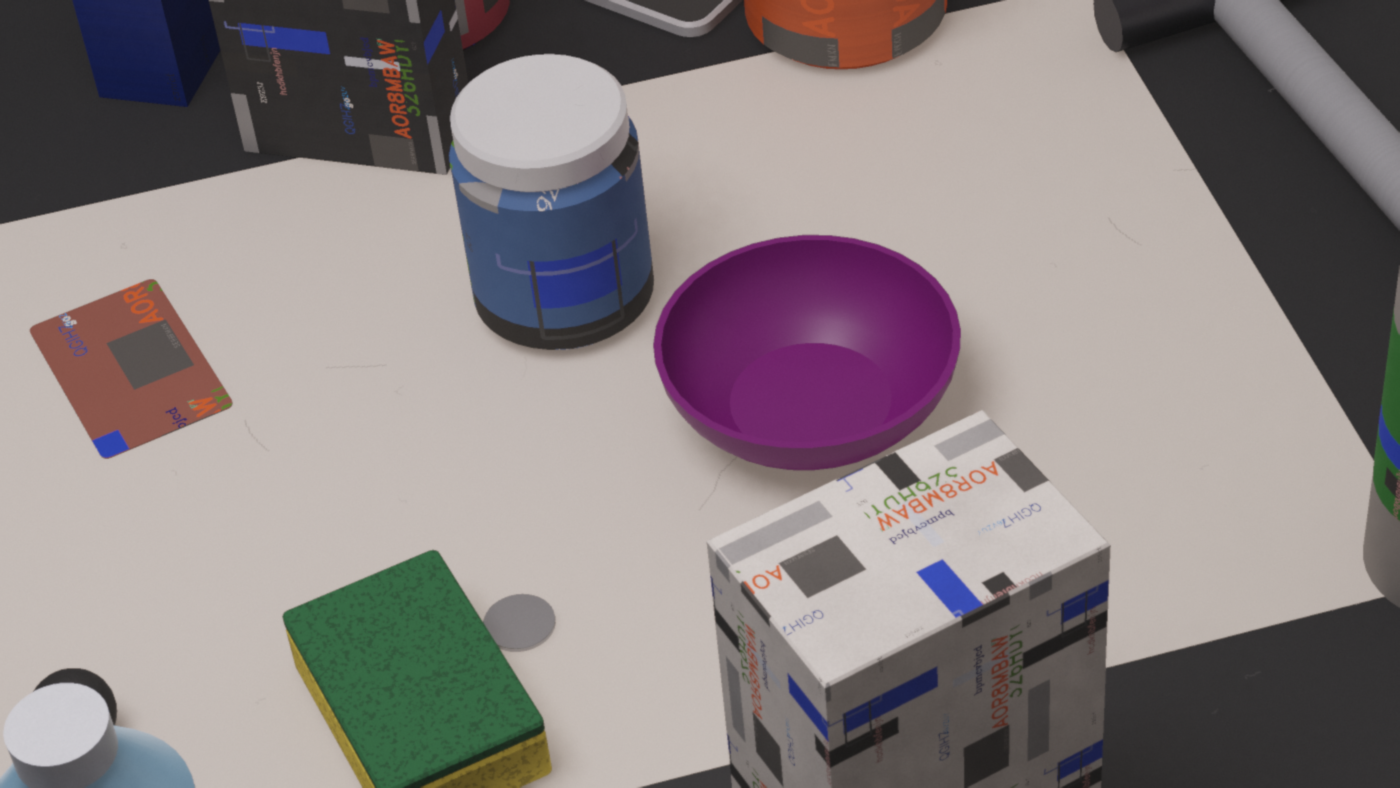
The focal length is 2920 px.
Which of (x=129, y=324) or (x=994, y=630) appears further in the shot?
(x=129, y=324)

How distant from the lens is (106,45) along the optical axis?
123.1 cm

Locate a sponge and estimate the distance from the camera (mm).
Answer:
(416, 683), 971 mm

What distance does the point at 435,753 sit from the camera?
95.0 centimetres

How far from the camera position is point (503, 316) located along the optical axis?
1.111 m

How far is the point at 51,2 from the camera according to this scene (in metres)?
1.307

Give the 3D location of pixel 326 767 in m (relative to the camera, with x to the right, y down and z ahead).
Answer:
(-0.126, 0.126, 0.986)

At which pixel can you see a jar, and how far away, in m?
[551, 202], 1.064 m

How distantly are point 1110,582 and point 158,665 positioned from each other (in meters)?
0.335

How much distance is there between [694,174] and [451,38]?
0.113 m

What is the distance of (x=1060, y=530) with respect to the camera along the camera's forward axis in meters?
0.818

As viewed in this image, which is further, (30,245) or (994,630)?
(30,245)

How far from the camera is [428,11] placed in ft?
3.781

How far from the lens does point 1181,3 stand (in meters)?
1.214

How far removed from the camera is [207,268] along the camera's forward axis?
1.171 metres

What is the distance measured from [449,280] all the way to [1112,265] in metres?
0.260

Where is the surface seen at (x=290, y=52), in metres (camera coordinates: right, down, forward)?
(-0.165, -0.137, 1.174)

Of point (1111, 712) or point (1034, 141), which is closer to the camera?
point (1111, 712)

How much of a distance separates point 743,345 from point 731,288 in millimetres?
22
